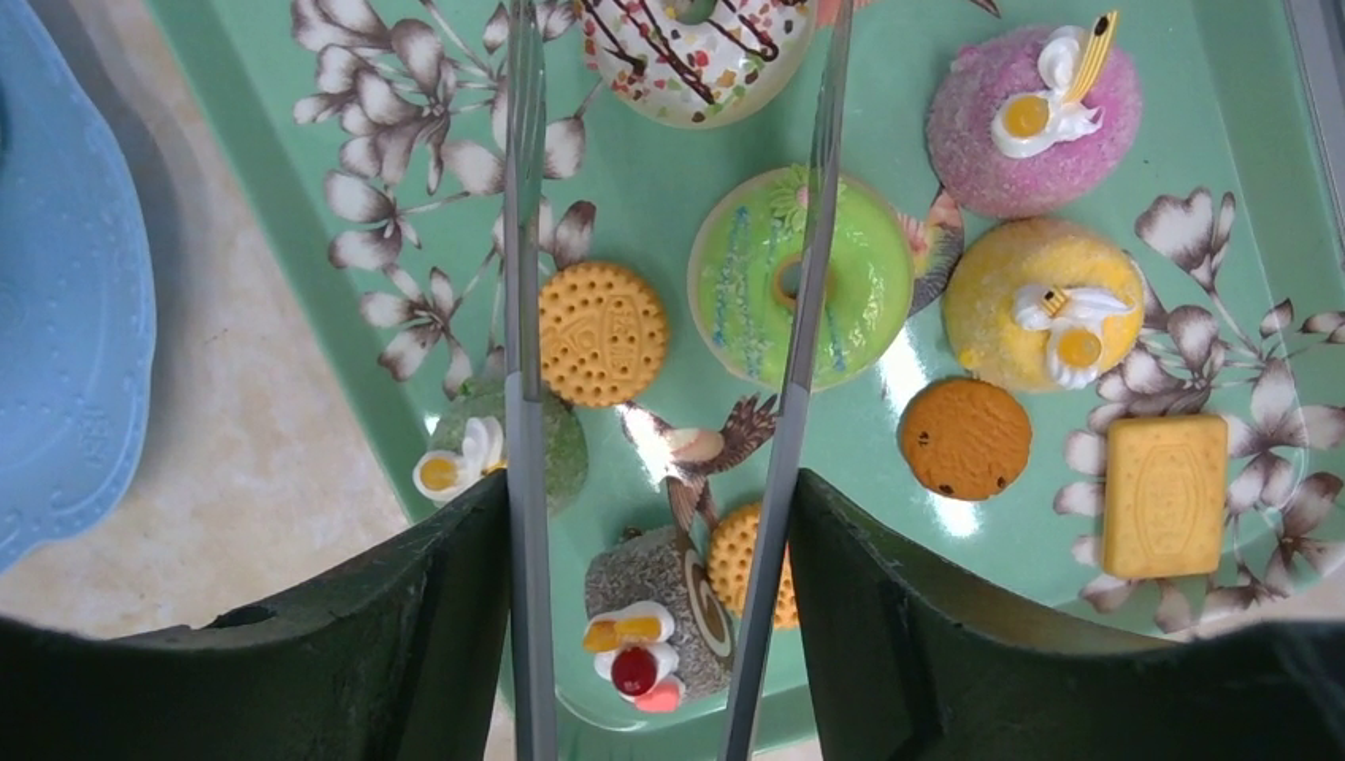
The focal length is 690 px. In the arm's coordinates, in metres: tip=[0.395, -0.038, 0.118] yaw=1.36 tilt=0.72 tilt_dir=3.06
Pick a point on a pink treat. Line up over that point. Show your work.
Pink treat: pixel (1011, 189)
Going straight down, the gripper lands at: (689, 401)
Offset right in the image ≈ 0.094 m
Offset up in the image ≈ 0.069 m
Image right, in the arm's axes = (cos(yaw), sin(yaw)) = (cos(1.36), sin(1.36)) = (0.209, 0.978)
Image up, in the arm's axes = (-sin(yaw), cos(yaw)) = (-0.978, 0.209)
Move = offset right × image right + offset up × image up = 0.094 × (0.209, 0.978) + 0.069 × (-0.978, 0.209) = (-0.048, 0.106) m
Target = tip + move = (0.395, -0.038) + (-0.048, 0.106) = (0.347, 0.068) m
Distance to move = √((-0.048)² + 0.106²) = 0.116 m
Lined up before the move (within 0.02 m)? 0.116 ≥ 0.02, so no
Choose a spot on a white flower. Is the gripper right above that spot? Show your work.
White flower: pixel (451, 471)
Going straight down, the gripper lands at: (689, 401)
Offset right in the image ≈ -0.074 m
Offset up in the image ≈ -0.019 m
Image right, in the arm's axes = (cos(yaw), sin(yaw)) = (cos(1.36), sin(1.36)) = (0.209, 0.978)
Image up, in the arm's axes = (-sin(yaw), cos(yaw)) = (-0.978, 0.209)
Move = offset right × image right + offset up × image up = -0.074 × (0.209, 0.978) + (-0.019) × (-0.978, 0.209) = (0.003, -0.076) m
Target = tip + move = (0.395, -0.038) + (0.003, -0.076) = (0.398, -0.114) m
Distance to move = √(0.003² + (-0.076)²) = 0.076 m
Lined up (within 0.02 m)? 0.076 ≥ 0.02, so no
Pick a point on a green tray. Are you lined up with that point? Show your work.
Green tray: pixel (1225, 146)
Going straight down, the gripper lands at: (689, 401)
Offset right in the image ≈ 0.166 m
Offset up in the image ≈ 0.086 m
Image right, in the arm's axes = (cos(yaw), sin(yaw)) = (cos(1.36), sin(1.36)) = (0.209, 0.978)
Image up, in the arm's axes = (-sin(yaw), cos(yaw)) = (-0.978, 0.209)
Move = offset right × image right + offset up × image up = 0.166 × (0.209, 0.978) + 0.086 × (-0.978, 0.209) = (-0.049, 0.180) m
Target = tip + move = (0.395, -0.038) + (-0.049, 0.180) = (0.346, 0.142) m
Distance to move = √((-0.049)² + 0.180²) = 0.187 m
Lined up (within 0.02 m)? 0.187 ≥ 0.02, so no
